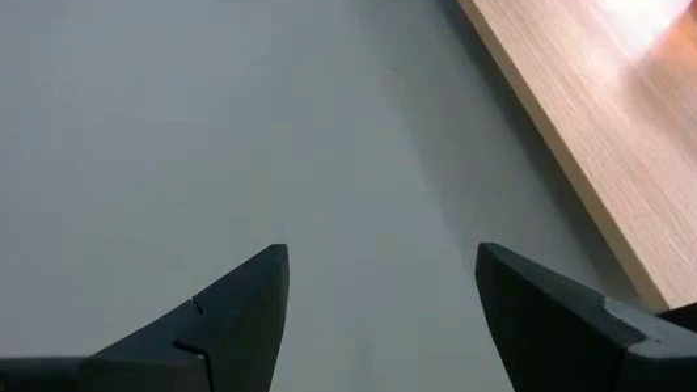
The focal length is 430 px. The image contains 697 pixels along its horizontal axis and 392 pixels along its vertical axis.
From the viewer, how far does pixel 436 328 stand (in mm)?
212

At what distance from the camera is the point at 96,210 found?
23.8cm

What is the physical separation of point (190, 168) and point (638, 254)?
0.772 ft

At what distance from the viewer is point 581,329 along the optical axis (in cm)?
6.8

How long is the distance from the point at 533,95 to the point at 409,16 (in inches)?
5.22

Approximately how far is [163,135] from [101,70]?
75 millimetres

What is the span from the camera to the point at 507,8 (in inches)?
10.05

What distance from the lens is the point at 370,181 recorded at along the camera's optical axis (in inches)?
9.84

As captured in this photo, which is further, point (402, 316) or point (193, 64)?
point (193, 64)

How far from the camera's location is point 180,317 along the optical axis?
67 mm

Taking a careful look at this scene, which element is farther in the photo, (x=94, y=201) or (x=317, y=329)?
(x=94, y=201)

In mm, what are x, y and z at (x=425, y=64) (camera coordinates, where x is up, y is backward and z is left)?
(91, -294, -53)

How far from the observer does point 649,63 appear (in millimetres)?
234

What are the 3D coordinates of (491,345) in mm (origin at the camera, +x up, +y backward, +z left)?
(-74, -208, -71)

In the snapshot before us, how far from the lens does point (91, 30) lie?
30.3 cm

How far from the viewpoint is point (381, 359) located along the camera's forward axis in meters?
0.204

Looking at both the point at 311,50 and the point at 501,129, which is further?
the point at 311,50

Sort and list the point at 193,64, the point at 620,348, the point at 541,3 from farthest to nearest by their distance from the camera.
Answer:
1. the point at 193,64
2. the point at 541,3
3. the point at 620,348

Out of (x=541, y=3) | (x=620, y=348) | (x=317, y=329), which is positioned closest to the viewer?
(x=620, y=348)

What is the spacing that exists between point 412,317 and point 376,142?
0.108m

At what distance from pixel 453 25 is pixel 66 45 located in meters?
0.277

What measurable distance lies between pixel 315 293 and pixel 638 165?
0.172m

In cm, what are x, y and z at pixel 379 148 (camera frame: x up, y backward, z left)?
(2.9, -26.1, -1.9)
